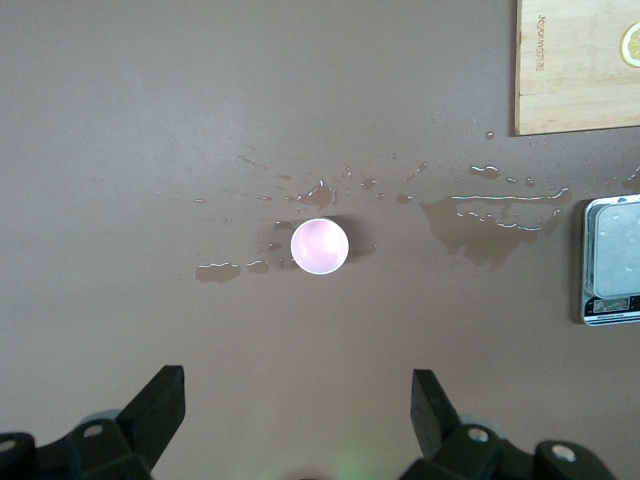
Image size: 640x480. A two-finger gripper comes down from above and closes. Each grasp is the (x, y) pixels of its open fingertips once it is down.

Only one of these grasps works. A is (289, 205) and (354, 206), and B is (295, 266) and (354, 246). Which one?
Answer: B

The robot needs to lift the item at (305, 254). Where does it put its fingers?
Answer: [[288, 237], [350, 241]]

